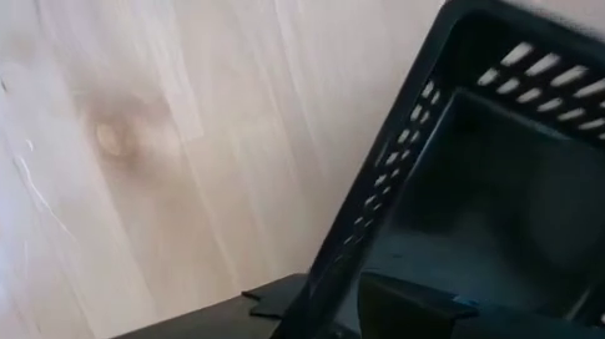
[request] sideways offset the black basket near (540, 213) vs gripper
[reply] 7.9 cm right
[request] In the direction the gripper is pointing, how far off is the black basket near (540, 213)?
[reply] 4.2 cm
[request] wrist camera: gripper needs up or down to point at the black basket near (540, 213)?
[reply] up
